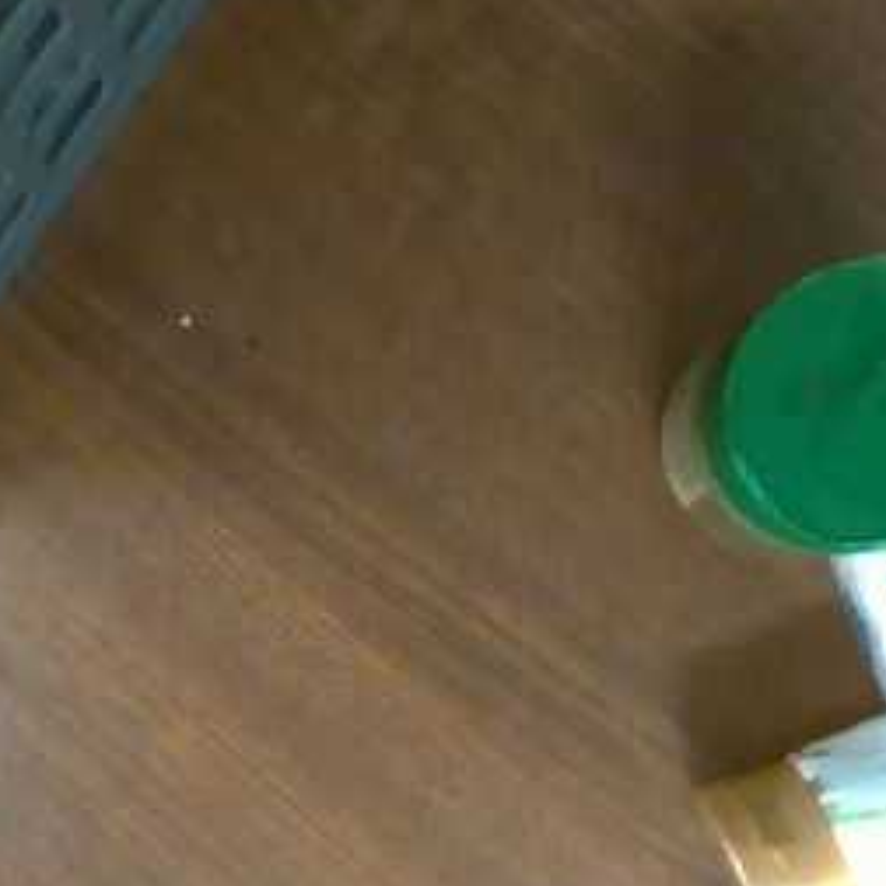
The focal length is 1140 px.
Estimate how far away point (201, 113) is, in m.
0.357
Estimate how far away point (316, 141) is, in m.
0.352
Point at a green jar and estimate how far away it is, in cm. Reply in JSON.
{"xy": [845, 425], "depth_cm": 25.2}
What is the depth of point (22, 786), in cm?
37.4
